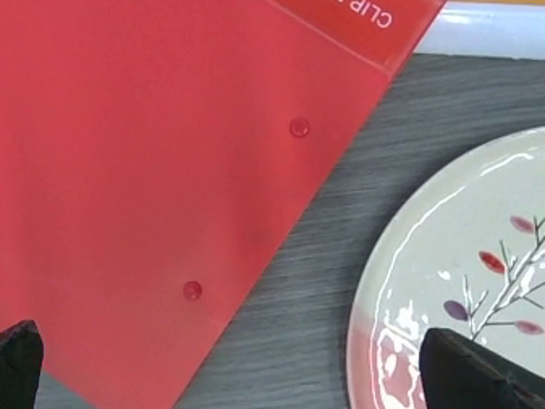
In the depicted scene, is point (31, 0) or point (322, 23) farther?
point (31, 0)

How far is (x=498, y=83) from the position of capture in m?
0.308

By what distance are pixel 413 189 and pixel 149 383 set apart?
0.501 ft

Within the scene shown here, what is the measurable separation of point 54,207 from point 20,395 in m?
0.175

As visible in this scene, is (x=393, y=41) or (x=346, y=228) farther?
(x=346, y=228)

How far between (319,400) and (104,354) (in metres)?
0.103

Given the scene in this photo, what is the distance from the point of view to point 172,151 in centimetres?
28.9

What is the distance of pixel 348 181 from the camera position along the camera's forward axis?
0.303 metres

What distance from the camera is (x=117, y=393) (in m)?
0.288

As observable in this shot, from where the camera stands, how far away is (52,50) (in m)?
0.298

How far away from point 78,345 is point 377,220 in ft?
0.499

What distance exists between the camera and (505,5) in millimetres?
299

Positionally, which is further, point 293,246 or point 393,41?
point 293,246

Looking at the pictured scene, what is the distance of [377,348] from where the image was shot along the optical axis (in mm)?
285

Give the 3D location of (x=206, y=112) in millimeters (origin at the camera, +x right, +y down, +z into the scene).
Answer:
(-30, -41, 287)

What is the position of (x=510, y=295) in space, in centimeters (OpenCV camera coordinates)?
(10.8, 4.1, 28.9)

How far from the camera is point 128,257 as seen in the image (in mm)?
289

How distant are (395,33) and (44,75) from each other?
160mm

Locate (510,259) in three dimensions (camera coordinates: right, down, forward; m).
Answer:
(0.108, 0.025, 0.290)

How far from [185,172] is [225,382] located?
9.9 centimetres

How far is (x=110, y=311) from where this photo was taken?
289 mm
